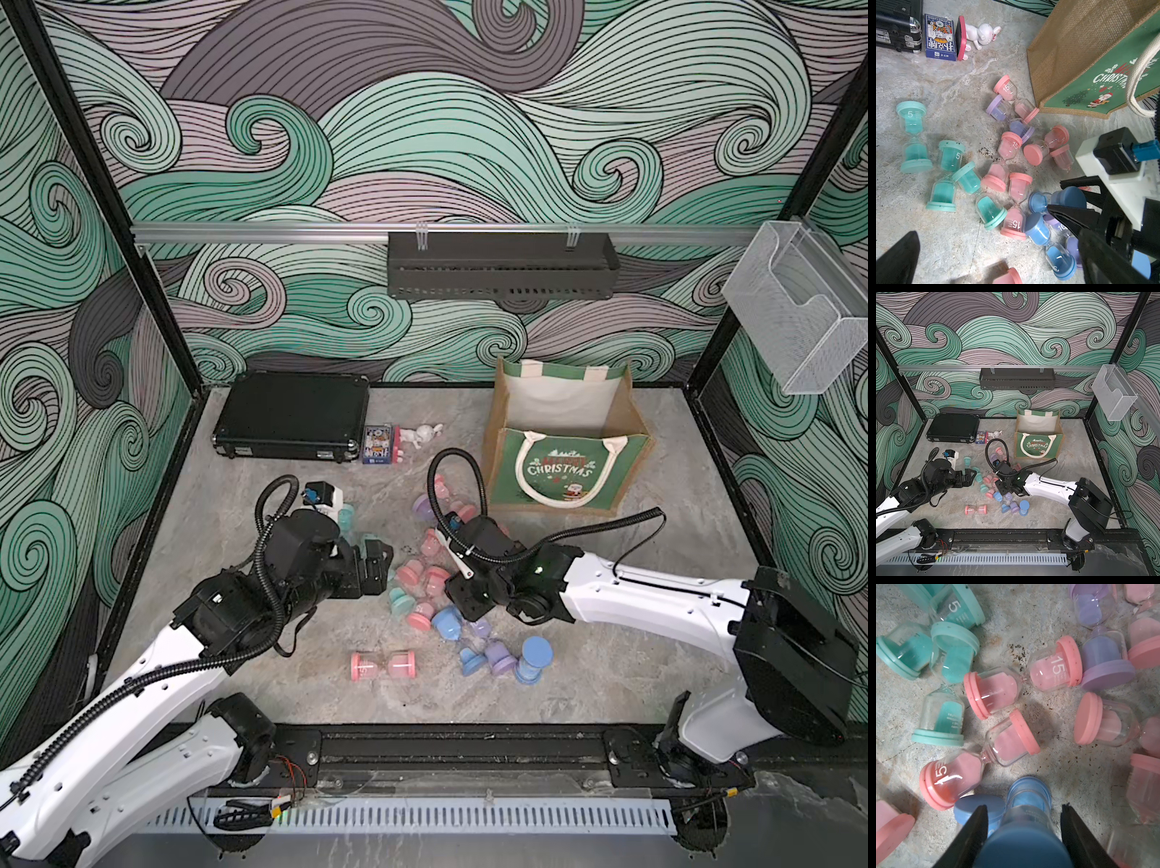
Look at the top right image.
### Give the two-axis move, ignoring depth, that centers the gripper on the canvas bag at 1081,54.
right by 14.7 cm / up by 9.6 cm

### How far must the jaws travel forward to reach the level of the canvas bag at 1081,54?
~25.5 cm

